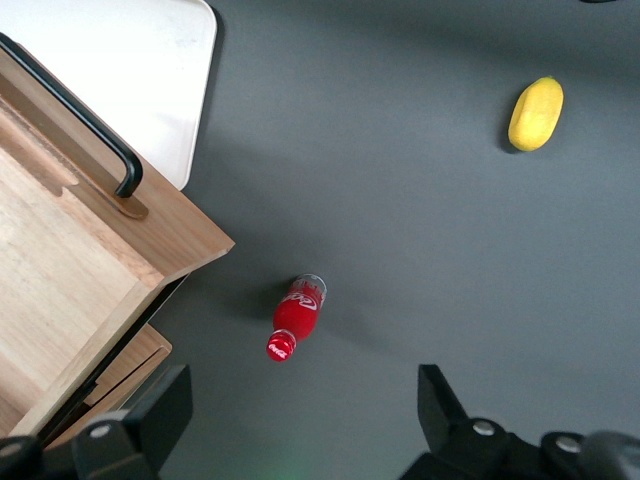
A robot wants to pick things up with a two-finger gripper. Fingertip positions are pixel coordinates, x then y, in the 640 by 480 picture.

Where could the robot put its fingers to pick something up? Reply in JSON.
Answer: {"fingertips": [[254, 327], [316, 335]]}

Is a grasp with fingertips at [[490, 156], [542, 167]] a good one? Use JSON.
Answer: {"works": false, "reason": "misses"}

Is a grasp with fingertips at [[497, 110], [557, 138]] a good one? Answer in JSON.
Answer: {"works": true}

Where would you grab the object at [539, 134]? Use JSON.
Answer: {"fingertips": [[496, 108], [568, 117]]}

